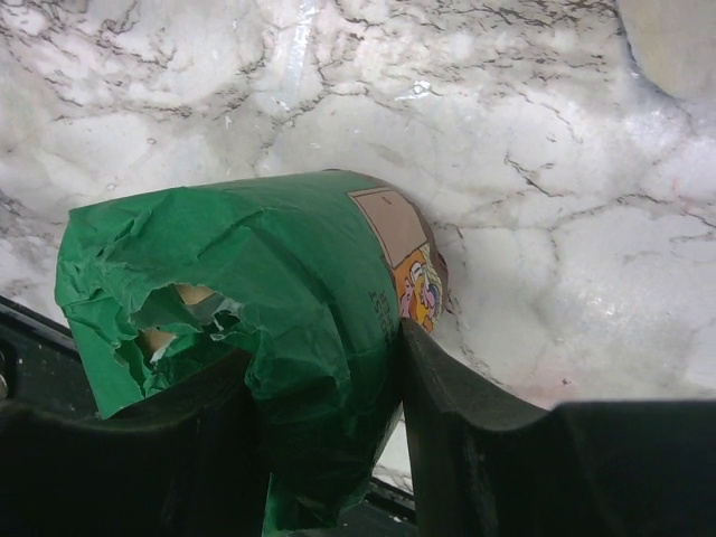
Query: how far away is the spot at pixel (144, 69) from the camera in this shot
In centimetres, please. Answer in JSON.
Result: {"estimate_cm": 23.6}
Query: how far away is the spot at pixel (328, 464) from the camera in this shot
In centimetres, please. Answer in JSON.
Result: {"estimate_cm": 10.4}
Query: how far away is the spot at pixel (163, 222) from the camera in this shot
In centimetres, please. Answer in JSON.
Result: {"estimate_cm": 10.9}
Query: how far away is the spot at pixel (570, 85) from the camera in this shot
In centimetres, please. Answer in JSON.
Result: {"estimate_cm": 17.9}
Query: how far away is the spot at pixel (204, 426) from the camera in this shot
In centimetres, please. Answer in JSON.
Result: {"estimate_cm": 6.8}
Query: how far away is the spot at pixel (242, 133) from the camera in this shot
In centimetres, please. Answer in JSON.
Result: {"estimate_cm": 22.9}
